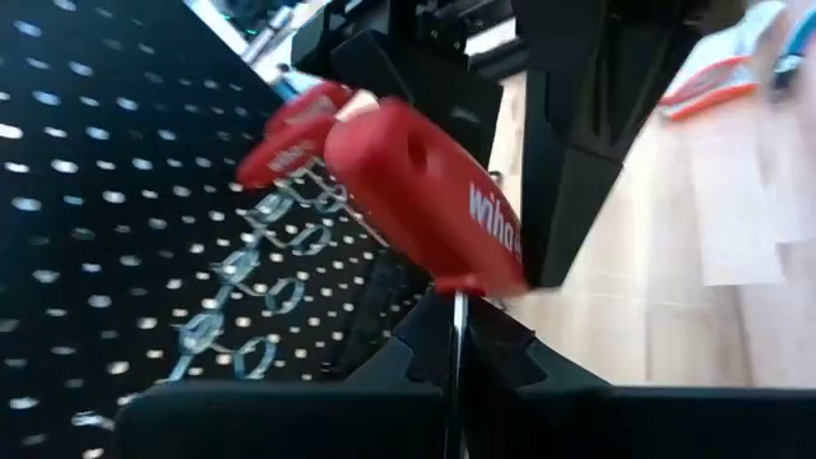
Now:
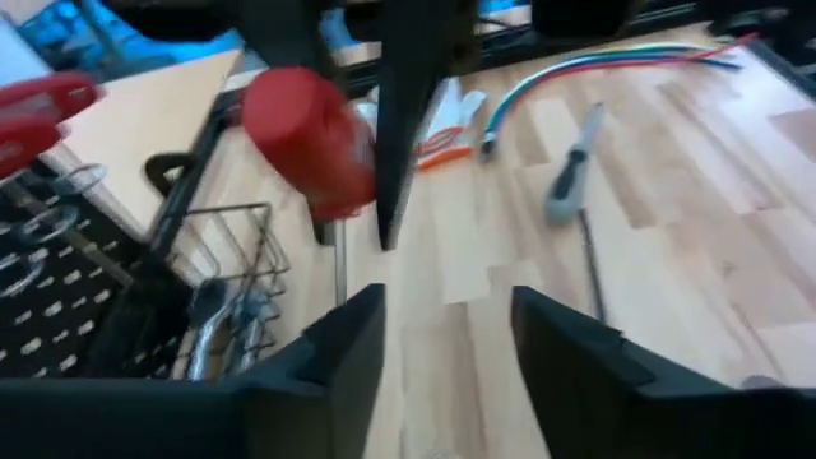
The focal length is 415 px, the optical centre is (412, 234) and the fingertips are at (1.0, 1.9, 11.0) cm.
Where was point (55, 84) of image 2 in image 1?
[329, 88]
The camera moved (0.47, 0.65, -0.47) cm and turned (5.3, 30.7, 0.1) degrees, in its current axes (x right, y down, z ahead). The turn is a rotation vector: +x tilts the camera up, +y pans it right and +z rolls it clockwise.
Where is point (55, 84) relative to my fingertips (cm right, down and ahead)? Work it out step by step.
Match in image 1: (329, 88)
Lens distortion: small
Without the rotation = (329, 88) rotated by (-5.3, -30.7, -0.1) degrees = (47, 93)
Disparity in y = 93 − 84 = 9 px, too small to triangulate
Depth ≈ 22.9 cm
Right of the camera ≈ -20.0 cm
Down from the camera ≈ -8.4 cm
From the fingertips = (right, down, depth) − fingertips = (-20.0, -8.4, 22.9) − (1.0, 1.9, 11.0) = (-21.0, -10.3, 11.9) cm
Between the fingers? no
